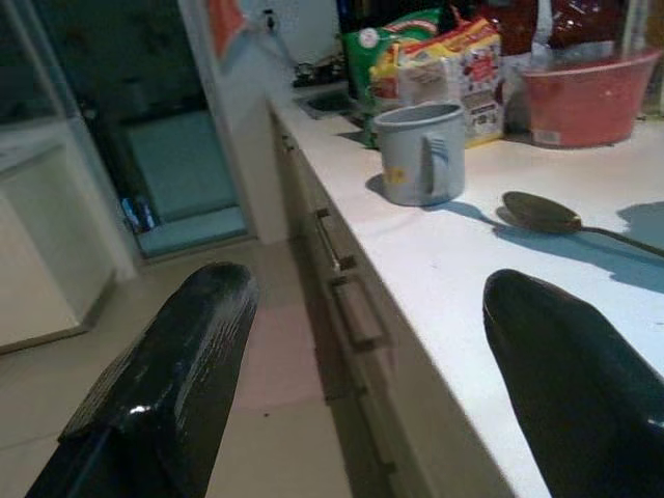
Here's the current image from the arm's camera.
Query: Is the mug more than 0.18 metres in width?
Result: No.
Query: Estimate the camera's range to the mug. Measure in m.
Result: 0.370 metres.
